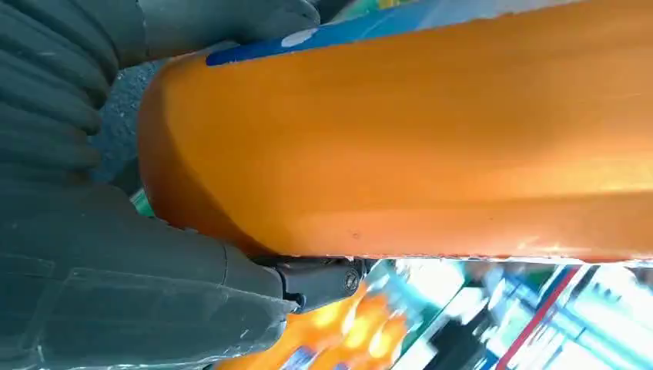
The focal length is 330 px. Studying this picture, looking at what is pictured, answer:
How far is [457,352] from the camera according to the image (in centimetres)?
98.5

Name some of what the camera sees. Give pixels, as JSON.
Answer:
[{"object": "bottle", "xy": [423, 131]}]

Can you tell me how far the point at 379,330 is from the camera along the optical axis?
524mm
